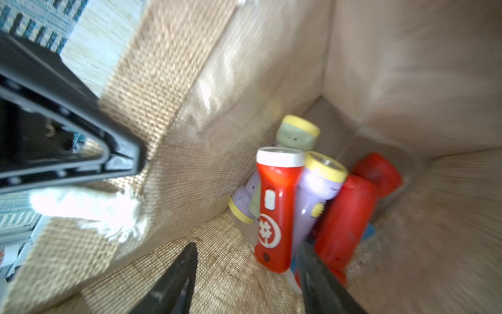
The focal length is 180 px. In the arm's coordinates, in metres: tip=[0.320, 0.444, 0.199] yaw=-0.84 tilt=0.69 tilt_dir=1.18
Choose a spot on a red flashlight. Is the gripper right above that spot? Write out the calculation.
Red flashlight: at (279, 161)
Spot straight below the gripper: (274, 227)
Gap right in the image ≈ 0.010 m
Gap up in the image ≈ 0.053 m
Image right, in the arm's axes = (cos(yaw), sin(yaw)) = (cos(-0.84), sin(-0.84)) = (0.667, -0.745)
Image up, in the arm's axes = (-sin(yaw), cos(yaw)) = (0.745, 0.667)
Move = gap right * image right + gap up * image up = 0.010 * (0.667, -0.745) + 0.053 * (0.745, 0.667) = (0.046, 0.028) m
Target = tip + move = (0.320, 0.444) + (0.046, 0.028) = (0.366, 0.472) m
Distance to move = sqrt(0.046^2 + 0.028^2) = 0.054 m
Lined up (within 0.02 m)? 0.054 >= 0.02, so no
